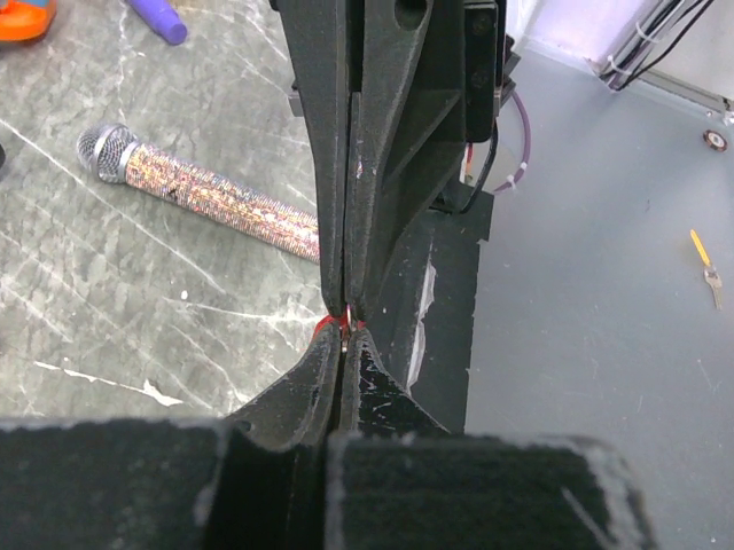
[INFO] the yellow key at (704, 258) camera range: 23.4 inches
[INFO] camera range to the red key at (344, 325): 5.5 inches
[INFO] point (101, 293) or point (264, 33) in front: point (101, 293)
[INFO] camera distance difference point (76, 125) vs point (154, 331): 2.9 inches
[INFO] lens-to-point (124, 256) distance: 16.3 inches
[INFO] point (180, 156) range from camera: 18.7 inches
